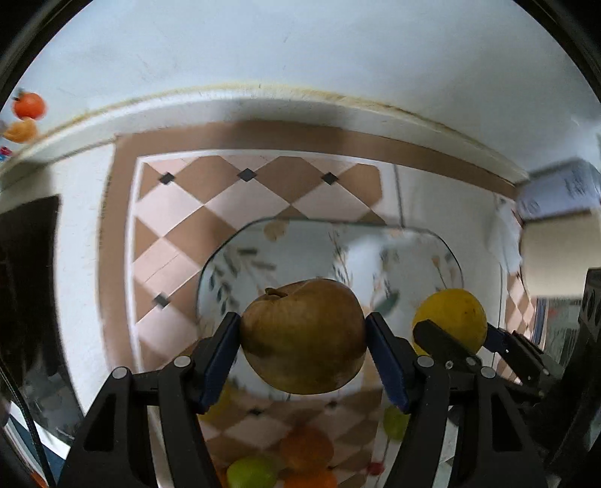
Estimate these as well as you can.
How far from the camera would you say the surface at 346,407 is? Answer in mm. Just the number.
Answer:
214
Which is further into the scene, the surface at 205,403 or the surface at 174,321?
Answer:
surface at 174,321
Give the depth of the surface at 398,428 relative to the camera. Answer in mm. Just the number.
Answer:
183
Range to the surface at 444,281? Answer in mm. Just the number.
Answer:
230
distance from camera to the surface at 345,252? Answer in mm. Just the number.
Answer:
213
